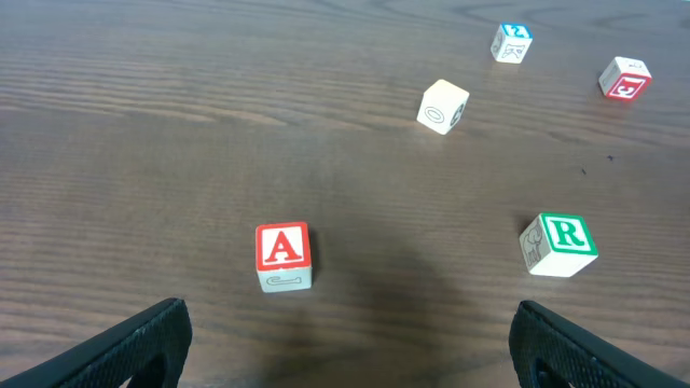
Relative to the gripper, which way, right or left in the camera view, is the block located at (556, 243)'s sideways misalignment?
right
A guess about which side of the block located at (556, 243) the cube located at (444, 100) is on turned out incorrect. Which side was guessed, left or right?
right
